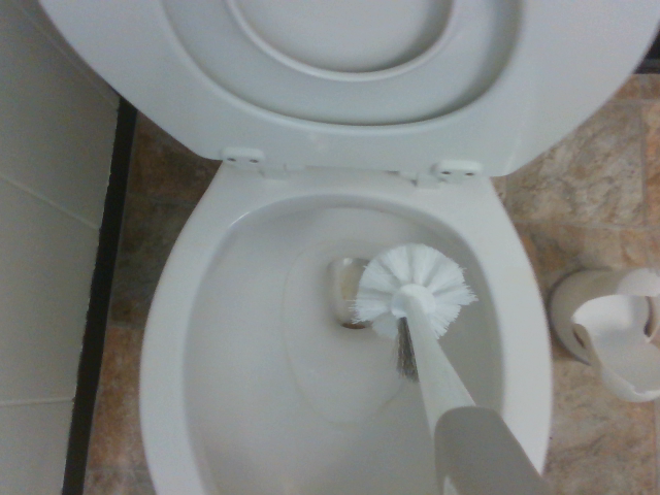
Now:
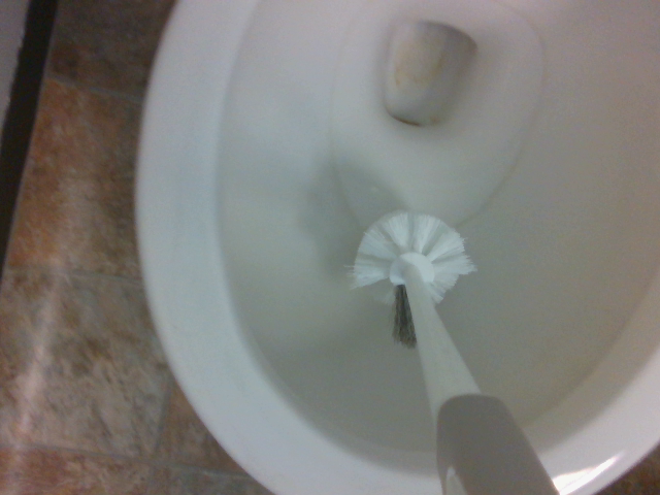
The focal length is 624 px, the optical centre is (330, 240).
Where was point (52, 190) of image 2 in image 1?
[117, 405]
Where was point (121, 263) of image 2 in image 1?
hidden
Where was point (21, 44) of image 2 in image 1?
[89, 310]
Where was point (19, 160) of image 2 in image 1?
[93, 387]
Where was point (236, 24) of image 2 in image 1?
[187, 302]
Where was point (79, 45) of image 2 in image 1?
[131, 300]
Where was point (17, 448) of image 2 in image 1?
out of view
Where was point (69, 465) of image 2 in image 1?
out of view
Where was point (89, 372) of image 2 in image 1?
out of view
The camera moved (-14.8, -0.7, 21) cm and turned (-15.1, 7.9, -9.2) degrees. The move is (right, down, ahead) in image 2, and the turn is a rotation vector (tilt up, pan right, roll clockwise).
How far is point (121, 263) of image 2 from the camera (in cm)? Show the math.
In image 1: hidden, so can't triangulate
Depth ≈ 65.4 cm
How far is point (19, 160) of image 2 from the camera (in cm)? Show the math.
In image 1: (93, 387)
Lens distortion: small
Without the rotation = (93, 387) rotated by (15.1, -7.9, 9.2) degrees = (-14, 176)
Disparity in x = -14 - 19 = -33 px
Pixels from centre = -14 - 330 = -344 px
Depth = (focal length × move right - pixels from centre × move ahead) / disparity = (624 × (-14.8) - (-344) × 21) / (-33) = (-9235.2 - (-7224)) / (-33) = -2011.2 / (-33) = 60.9 cm
